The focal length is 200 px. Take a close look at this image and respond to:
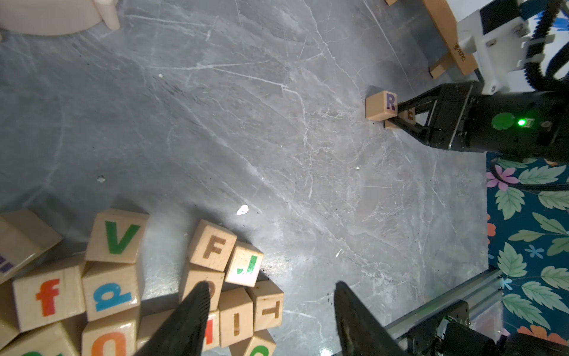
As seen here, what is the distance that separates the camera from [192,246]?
0.168 meters

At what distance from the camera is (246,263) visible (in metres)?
0.175

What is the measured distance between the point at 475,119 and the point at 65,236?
1.242 feet

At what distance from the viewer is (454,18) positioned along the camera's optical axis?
0.301m

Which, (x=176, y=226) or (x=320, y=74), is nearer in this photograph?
(x=176, y=226)

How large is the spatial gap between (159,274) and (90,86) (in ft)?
0.492

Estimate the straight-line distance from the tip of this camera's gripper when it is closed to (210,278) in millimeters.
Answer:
88

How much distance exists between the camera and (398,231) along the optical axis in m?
0.326

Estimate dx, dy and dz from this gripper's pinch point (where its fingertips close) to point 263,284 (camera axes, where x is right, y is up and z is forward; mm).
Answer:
(-12, -51, 111)

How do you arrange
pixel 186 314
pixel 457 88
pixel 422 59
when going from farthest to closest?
1. pixel 422 59
2. pixel 457 88
3. pixel 186 314

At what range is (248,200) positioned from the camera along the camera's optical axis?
0.681 feet

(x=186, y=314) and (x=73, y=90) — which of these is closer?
(x=186, y=314)

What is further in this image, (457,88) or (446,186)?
(446,186)

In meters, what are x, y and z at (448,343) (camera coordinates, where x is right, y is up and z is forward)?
(0.285, -0.251, 0.324)

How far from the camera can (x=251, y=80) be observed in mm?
210

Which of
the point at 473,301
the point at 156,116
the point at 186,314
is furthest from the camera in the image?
the point at 473,301

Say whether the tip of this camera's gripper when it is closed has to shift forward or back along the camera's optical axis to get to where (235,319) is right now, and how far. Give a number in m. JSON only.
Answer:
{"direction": "forward", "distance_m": 0.075}

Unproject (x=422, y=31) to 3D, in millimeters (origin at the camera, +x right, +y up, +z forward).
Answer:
(269, 253, 362)

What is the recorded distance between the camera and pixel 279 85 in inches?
8.85

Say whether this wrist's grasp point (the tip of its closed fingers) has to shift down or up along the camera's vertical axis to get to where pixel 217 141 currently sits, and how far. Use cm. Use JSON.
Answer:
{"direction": "up", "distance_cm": 8.5}

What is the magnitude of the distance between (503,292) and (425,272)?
39.7 cm

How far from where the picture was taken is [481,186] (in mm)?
481

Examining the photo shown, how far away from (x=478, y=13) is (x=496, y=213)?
1.882 feet

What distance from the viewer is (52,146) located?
5.55 inches

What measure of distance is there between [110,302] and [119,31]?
192 millimetres

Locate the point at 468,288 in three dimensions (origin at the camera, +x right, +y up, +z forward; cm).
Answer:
(42.8, -22.6, 43.8)

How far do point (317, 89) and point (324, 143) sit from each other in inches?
2.53
